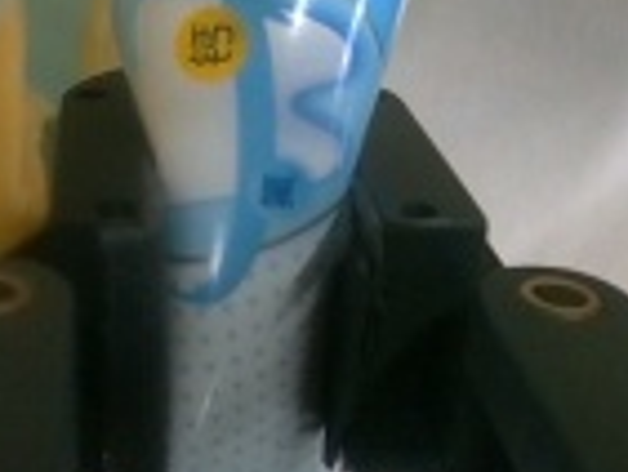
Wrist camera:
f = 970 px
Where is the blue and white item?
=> It is between the black gripper fingers.
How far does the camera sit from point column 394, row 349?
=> It's about 90 mm away.
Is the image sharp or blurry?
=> Blurry
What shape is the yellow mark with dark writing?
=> Circle
